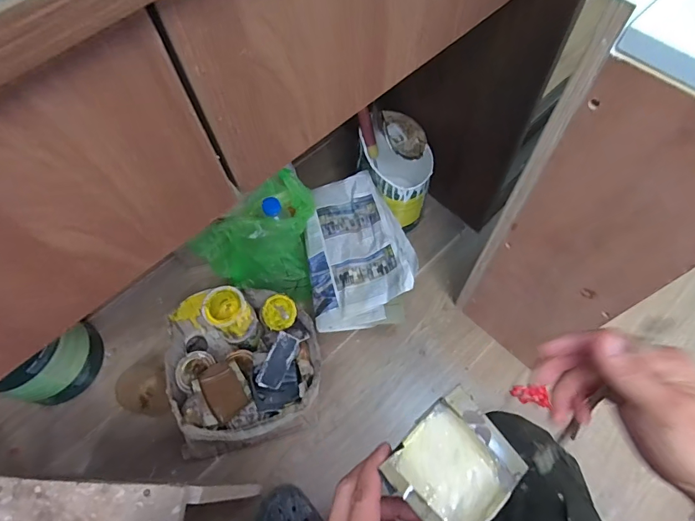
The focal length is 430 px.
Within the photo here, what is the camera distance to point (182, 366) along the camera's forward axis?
2.382ft

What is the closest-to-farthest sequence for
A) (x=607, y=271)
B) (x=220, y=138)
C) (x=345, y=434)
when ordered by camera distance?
(x=220, y=138), (x=607, y=271), (x=345, y=434)

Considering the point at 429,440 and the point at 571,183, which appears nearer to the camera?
the point at 429,440

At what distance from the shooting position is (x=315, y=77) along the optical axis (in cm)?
27.4

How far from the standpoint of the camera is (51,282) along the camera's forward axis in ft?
0.78

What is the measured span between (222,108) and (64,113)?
0.259 ft

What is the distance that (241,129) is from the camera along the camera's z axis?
0.846 ft

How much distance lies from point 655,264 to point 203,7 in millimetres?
458

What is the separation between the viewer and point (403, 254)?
2.399 feet

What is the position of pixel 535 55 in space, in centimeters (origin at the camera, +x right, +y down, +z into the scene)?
(22.8, -24.9, 52.0)

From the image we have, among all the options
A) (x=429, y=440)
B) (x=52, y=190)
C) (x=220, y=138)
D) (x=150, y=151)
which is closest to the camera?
(x=52, y=190)

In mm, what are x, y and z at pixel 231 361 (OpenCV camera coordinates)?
(-192, 167, 708)

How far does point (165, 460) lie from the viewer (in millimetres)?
743

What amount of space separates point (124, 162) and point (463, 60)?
1.760 ft

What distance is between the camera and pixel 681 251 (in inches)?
15.68

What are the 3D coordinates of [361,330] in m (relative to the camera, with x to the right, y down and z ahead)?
(0.026, 0.134, 0.816)

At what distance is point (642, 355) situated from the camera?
284 millimetres

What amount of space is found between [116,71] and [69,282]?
127mm

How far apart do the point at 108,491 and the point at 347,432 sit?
1.295 ft

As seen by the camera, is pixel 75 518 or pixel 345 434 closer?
pixel 75 518

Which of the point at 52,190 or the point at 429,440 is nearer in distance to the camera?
the point at 52,190

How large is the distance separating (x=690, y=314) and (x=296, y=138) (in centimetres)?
85.8

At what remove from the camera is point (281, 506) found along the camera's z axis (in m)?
0.66
